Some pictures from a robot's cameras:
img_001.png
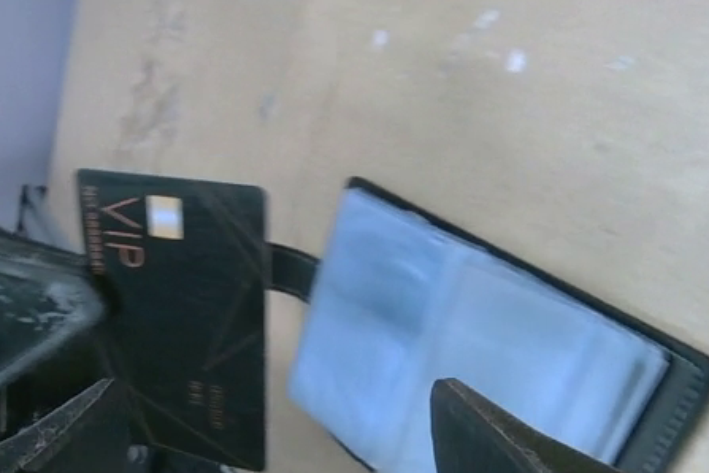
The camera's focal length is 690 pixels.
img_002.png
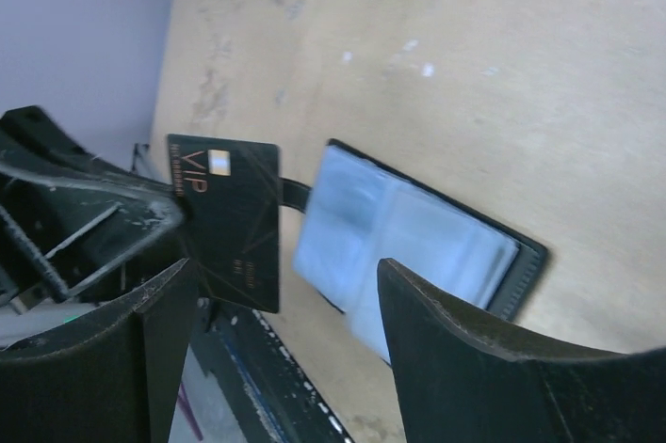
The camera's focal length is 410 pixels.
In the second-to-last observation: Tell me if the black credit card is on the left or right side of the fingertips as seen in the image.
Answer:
Left.
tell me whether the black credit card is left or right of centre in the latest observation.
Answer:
Left.
